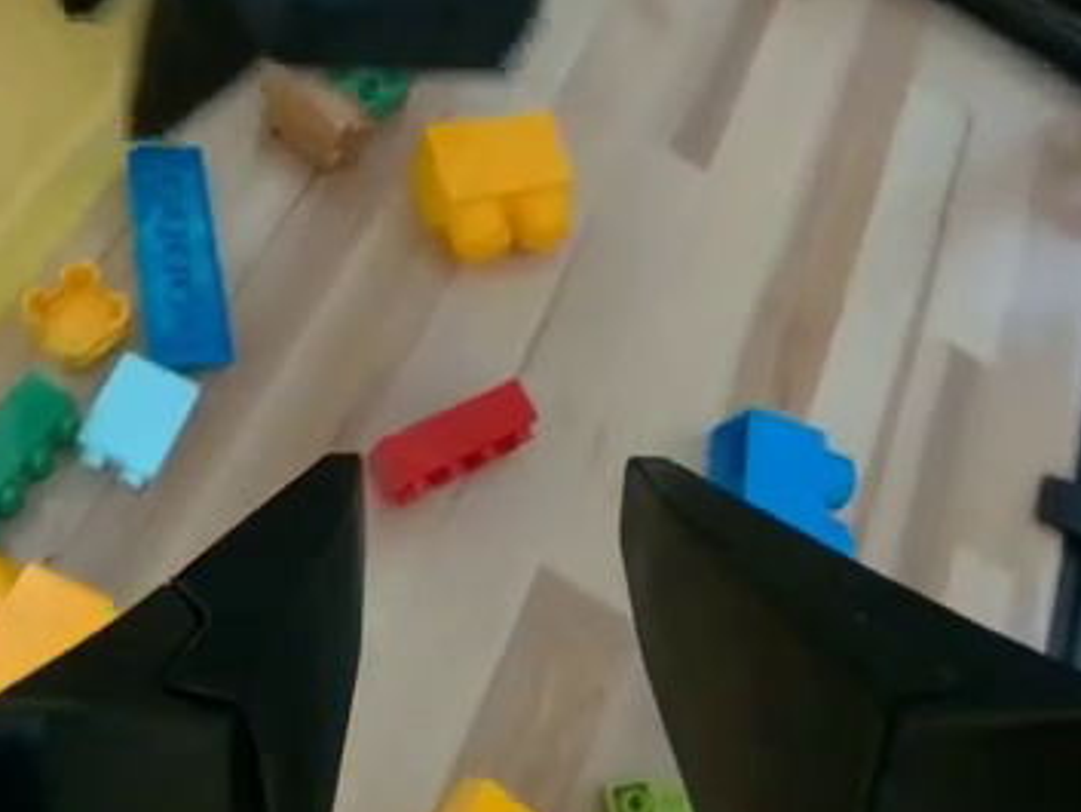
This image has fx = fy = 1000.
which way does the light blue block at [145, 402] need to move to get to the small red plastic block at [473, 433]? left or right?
right
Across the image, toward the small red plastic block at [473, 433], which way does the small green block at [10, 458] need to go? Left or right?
right
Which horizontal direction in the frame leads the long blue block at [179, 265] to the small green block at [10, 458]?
left
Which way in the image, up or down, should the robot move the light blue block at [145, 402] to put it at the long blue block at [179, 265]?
up
